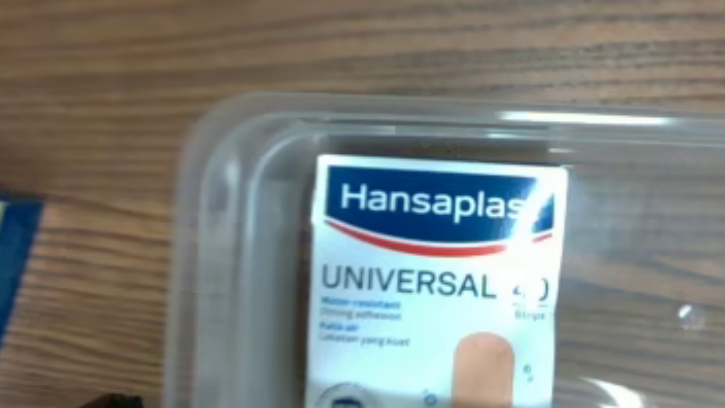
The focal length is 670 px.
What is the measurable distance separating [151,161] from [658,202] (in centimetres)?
19.2

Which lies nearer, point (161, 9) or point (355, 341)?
point (355, 341)

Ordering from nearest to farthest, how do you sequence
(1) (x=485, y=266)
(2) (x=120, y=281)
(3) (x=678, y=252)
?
(1) (x=485, y=266), (3) (x=678, y=252), (2) (x=120, y=281)

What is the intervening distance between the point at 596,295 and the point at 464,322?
0.067 meters

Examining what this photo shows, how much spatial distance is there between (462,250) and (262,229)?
0.203 feet

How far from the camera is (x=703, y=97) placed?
24.0cm

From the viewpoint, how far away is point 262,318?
21.6 centimetres

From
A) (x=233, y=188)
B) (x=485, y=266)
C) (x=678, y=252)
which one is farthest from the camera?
(x=678, y=252)

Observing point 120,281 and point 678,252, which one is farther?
point 120,281

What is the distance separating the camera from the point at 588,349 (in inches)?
9.75

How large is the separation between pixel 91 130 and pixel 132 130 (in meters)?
0.015

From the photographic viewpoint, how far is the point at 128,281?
0.872 ft

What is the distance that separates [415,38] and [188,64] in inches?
3.35

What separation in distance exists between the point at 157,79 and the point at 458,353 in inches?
5.93

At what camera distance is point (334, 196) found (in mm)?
215

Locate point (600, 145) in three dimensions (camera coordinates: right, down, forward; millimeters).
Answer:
(91, -22, 245)

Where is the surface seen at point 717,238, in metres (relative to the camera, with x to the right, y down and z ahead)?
(0.137, 0.013, 0.241)

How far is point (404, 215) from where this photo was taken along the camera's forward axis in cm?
21.3

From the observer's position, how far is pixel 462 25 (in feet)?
0.821

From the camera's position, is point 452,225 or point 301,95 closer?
point 452,225

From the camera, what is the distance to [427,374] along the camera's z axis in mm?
213

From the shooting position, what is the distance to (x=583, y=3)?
0.245m

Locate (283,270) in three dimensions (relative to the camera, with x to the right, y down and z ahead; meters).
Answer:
(-0.025, 0.022, 0.227)
